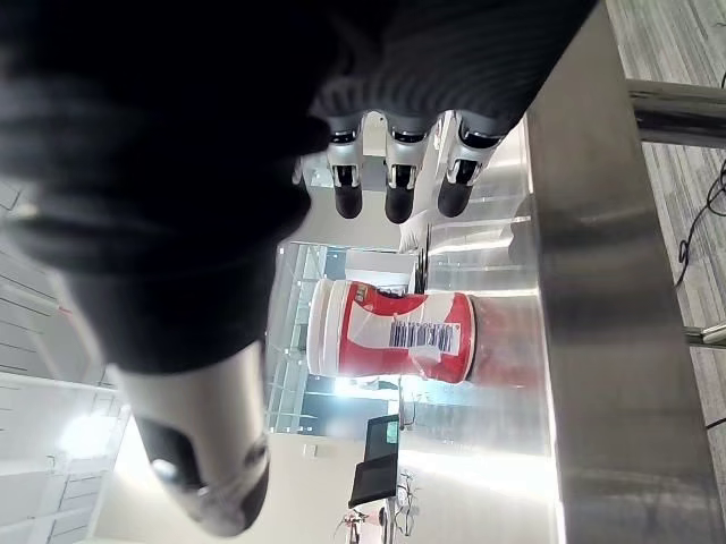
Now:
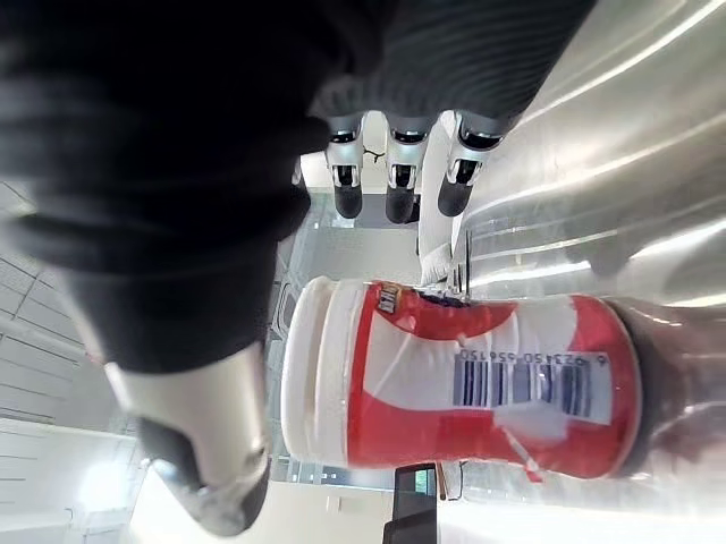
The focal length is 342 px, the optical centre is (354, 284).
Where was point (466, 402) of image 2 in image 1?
[395, 345]
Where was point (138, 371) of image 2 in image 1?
on the gripper
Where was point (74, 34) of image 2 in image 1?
on the gripper
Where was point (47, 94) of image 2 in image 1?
on the gripper
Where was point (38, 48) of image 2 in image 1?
on the gripper
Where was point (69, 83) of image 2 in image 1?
on the gripper
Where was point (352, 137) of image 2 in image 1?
on the gripper
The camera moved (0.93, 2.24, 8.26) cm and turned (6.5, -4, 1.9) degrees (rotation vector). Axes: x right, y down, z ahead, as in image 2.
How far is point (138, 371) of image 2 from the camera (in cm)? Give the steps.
Match in image 1: it moves with the camera, so can't triangulate
Depth: about 5.8 cm
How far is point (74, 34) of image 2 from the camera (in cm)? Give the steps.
Match in image 1: it moves with the camera, so can't triangulate
Depth: about 3.6 cm
